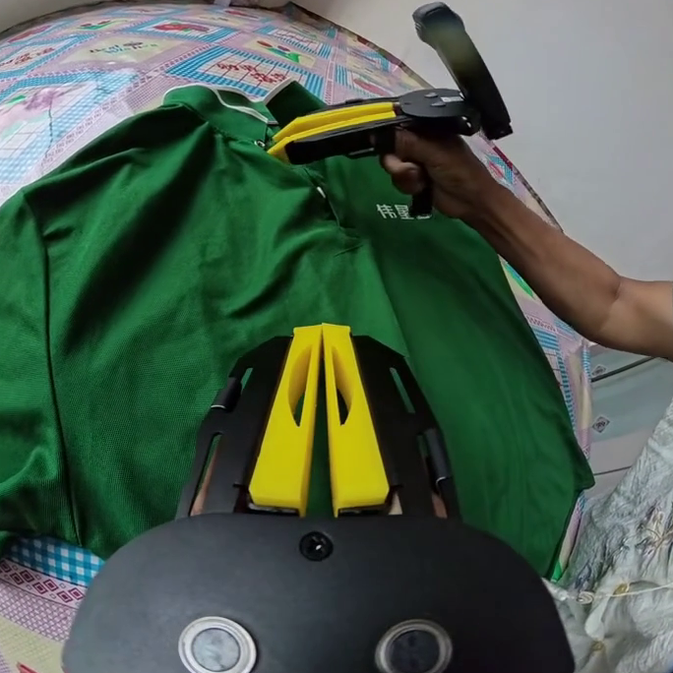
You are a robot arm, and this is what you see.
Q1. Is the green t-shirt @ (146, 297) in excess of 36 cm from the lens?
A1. no

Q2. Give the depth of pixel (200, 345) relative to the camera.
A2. 15.0 cm

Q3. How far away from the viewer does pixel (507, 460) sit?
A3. 23.4 cm

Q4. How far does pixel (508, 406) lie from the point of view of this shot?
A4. 26.3 cm

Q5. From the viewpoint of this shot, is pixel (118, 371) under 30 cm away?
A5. yes

